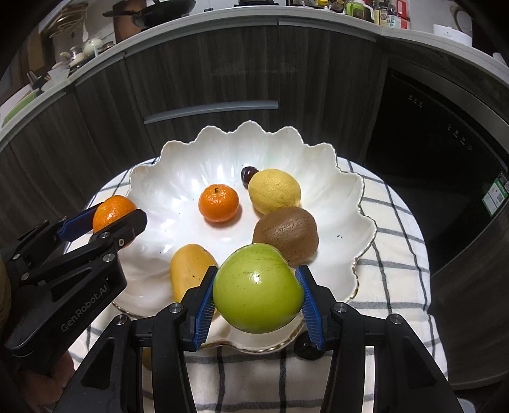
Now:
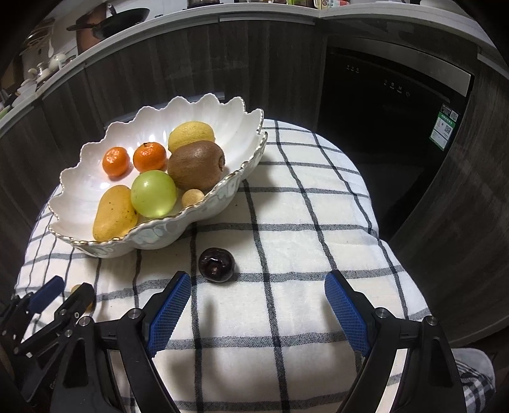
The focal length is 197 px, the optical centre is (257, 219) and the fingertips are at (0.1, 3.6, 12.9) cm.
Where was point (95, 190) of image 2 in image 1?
[158, 233]
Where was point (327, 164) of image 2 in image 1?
[400, 230]
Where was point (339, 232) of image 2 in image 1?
[404, 311]
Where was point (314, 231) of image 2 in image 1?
[386, 310]
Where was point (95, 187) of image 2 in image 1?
[155, 227]
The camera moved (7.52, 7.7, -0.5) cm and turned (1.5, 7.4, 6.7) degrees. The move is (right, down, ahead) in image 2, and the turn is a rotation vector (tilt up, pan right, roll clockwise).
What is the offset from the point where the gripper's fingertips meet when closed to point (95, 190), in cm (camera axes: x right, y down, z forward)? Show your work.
Match in image 1: (158, 233)
Lens distortion: too large to triangulate
Depth by eye ~ 21.1 cm
Right of the camera ~ -23.4 cm
Down from the camera ~ -4.1 cm
Offset = (right, down, depth) - fingertips = (-23.4, -4.1, 21.1) - (0.1, 3.6, 12.9) = (-23.5, -7.7, 8.2) cm
Would closing now pinch that exact spot? no
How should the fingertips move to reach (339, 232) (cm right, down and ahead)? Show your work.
Match in image 1: (404, 311)
Lens distortion: too large to triangulate
Depth by eye ~ 18.3 cm
Right of the camera ~ 8.2 cm
Down from the camera ~ 1.3 cm
Offset = (right, down, depth) - fingertips = (8.2, 1.3, 18.3) - (0.1, 3.6, 12.9) = (8.1, -2.3, 5.4) cm
Would closing now pinch that exact spot? no
